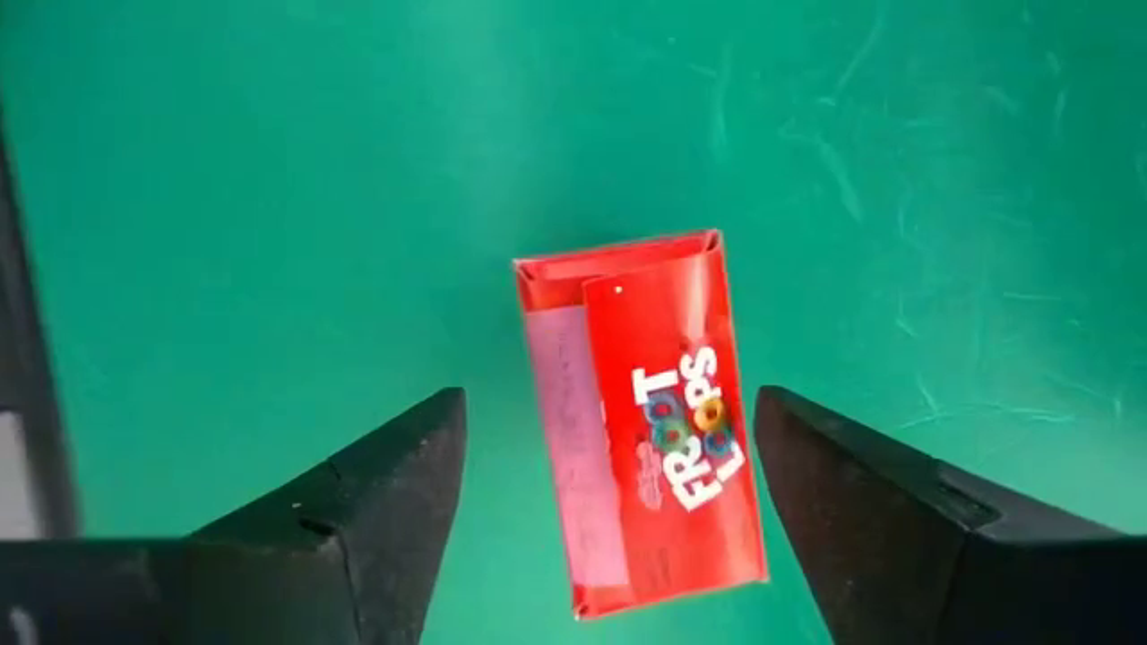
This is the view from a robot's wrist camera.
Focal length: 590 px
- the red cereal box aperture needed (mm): 40
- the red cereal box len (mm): 72
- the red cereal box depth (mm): 113
